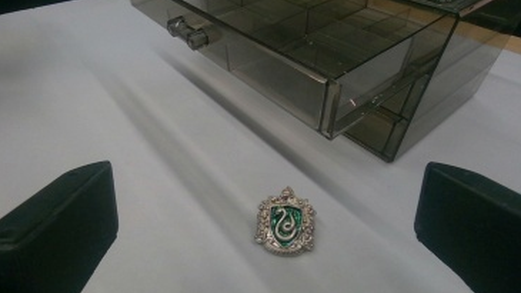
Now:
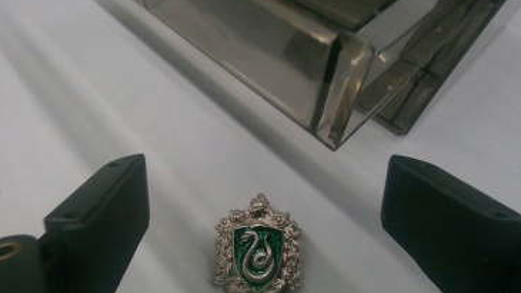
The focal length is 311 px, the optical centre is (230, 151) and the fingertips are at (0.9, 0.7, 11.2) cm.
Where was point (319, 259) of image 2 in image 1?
[326, 233]
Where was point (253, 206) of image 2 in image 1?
[283, 193]
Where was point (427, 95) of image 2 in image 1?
[402, 132]
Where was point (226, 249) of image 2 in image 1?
[264, 219]
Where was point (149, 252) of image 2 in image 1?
[212, 222]
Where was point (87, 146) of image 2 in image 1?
[170, 158]
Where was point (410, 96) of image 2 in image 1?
[391, 134]
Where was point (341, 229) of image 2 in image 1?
[344, 217]
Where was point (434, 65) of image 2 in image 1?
[404, 111]
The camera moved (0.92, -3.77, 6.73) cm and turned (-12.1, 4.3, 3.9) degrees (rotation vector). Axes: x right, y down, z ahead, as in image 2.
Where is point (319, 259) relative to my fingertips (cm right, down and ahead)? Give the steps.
Match in image 1: (326, 233)
Lens distortion: small
Without the rotation = (326, 233) rotated by (12.1, -4.3, -3.9) degrees = (301, 159)
Parallax in y = 159 - 259 = -100 px
Pixels from centre = 159 - 151 = 8 px
Depth = (focal length * move down - pixels from centre * move ahead) / parallax = (311 * (-3.77) - 8 * 6.73) / (-100) = (-1172.47 - 53.84) / (-100) = -1226.31 / (-100) = 12.3 cm
Right of the camera = (x - centre x) * depth / focal length = (319 - 230) * 12.3 / 311 = 3.5 cm
Down from the camera = (y - centre y) * depth / focal length = (259 - 151) * 12.3 / 311 = 4.3 cm
From the fingertips = (right, down, depth) - fingertips = (3.5, 4.3, 12.3) - (0.9, 0.7, 11.2) = (2.6, 3.6, 1.1) cm
Between the fingers? no
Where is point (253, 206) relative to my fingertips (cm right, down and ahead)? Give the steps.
Match in image 1: (283, 193)
Lens distortion: small
Without the rotation = (283, 193) rotated by (12.1, -4.3, -3.9) degrees = (259, 124)
Parallax in y = 124 - 206 = -82 px
Pixels from centre = 124 - 151 = -27 px
Depth = (focal length * move down - pixels from centre * move ahead) / parallax = (311 * (-3.77) - (-27) * 6.73) / (-82) = (-1172.47 - (-181.71)) / (-82) = -990.76 / (-82) = 12.1 cm
Right of the camera = (x - centre x) * depth / focal length = (253 - 230) * 12.1 / 311 = 0.9 cm
Down from the camera = (y - centre y) * depth / focal length = (206 - 151) * 12.1 / 311 = 2.1 cm
From the fingertips = (right, down, depth) - fingertips = (0.9, 2.1, 12.1) - (0.9, 0.7, 11.2) = (0.0, 1.4, 0.9) cm
Between the fingers? maybe
